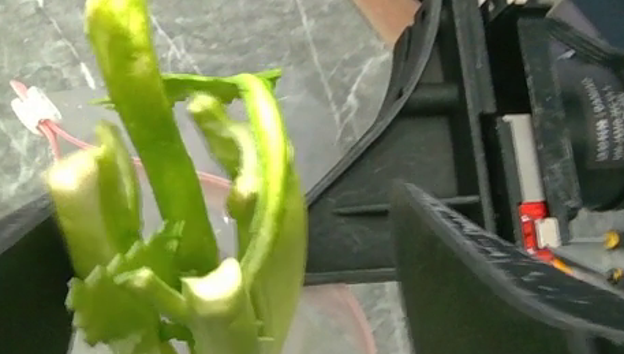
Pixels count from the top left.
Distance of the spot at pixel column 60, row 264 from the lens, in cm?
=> 11.8 cm
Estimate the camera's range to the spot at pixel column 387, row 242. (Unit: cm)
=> 20.5 cm
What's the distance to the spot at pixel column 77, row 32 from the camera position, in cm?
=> 56.3 cm
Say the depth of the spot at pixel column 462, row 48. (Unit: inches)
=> 8.1 in
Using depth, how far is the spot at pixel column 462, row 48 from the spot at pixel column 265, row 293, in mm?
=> 131 mm
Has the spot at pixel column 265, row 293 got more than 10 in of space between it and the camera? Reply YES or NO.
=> NO
